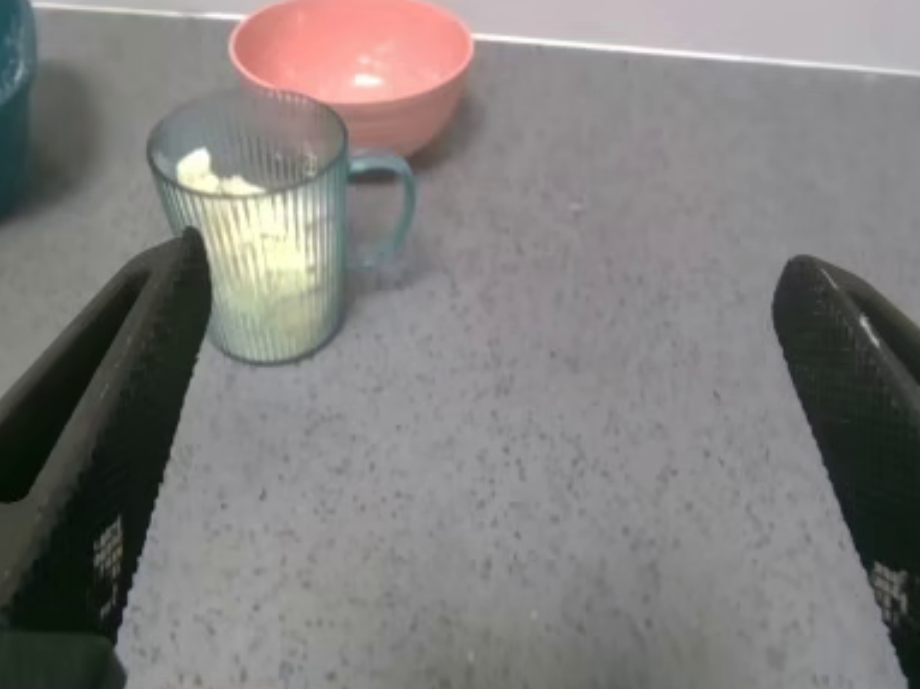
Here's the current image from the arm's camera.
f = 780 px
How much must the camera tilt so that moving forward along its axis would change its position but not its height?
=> 47 degrees.
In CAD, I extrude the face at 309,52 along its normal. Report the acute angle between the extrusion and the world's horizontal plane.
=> 28 degrees.
